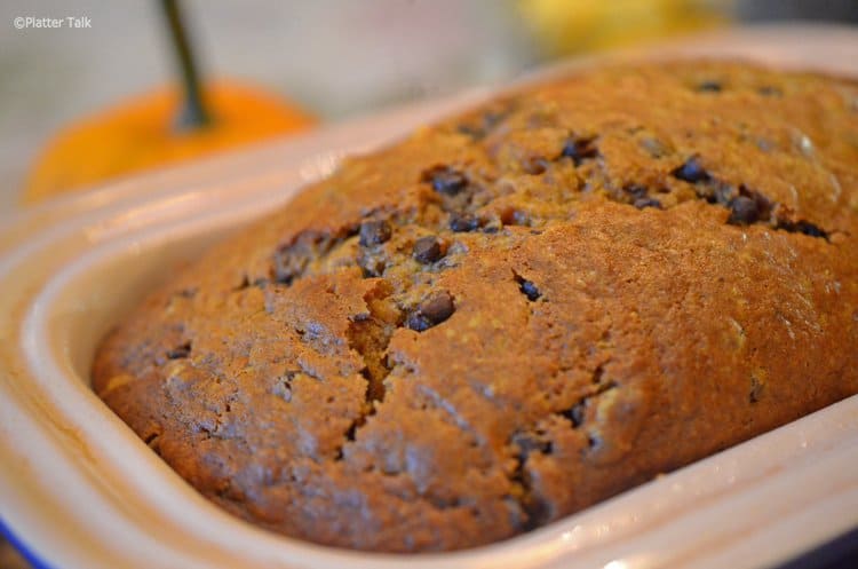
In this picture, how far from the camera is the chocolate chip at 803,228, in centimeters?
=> The chocolate chip at 803,228 appears at a camera distance of 28.6 centimeters.
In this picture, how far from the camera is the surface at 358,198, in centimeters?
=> The surface at 358,198 appears at a camera distance of 29.9 centimeters.
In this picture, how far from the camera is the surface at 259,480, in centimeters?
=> The surface at 259,480 appears at a camera distance of 25.8 centimeters.
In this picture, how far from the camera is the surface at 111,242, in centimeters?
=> The surface at 111,242 appears at a camera distance of 32.4 centimeters.
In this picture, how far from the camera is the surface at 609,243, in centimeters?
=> The surface at 609,243 appears at a camera distance of 27.5 centimeters.
